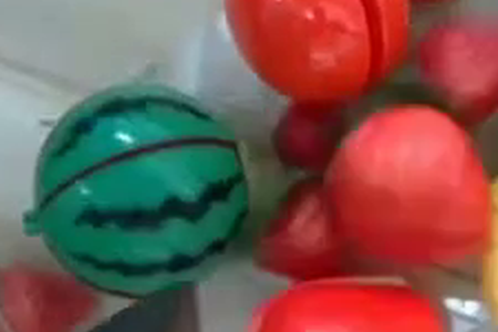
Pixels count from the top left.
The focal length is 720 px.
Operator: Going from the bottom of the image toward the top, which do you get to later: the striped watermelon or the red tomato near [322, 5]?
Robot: The red tomato
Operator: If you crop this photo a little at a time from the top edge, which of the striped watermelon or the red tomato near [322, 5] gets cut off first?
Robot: The red tomato
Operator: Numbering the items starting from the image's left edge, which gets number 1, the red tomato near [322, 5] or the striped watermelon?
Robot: The striped watermelon
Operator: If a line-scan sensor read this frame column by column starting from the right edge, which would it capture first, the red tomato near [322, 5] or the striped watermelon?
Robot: The red tomato
